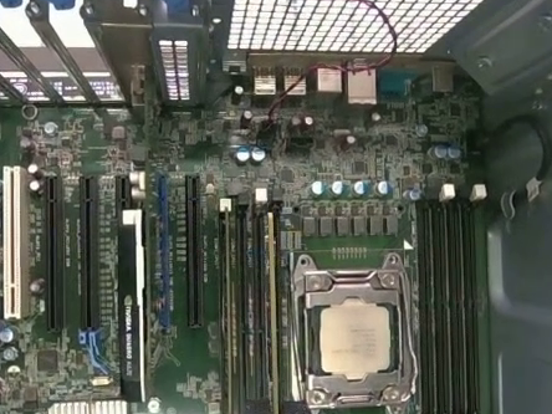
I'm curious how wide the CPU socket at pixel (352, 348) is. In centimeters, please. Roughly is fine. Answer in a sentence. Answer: The span of the CPU socket at pixel (352, 348) from edge to edge is 7 centimeters.
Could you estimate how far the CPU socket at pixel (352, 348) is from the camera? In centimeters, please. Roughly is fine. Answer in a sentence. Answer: The z-distance from the camera to the CPU socket at pixel (352, 348) is 30 centimeters.
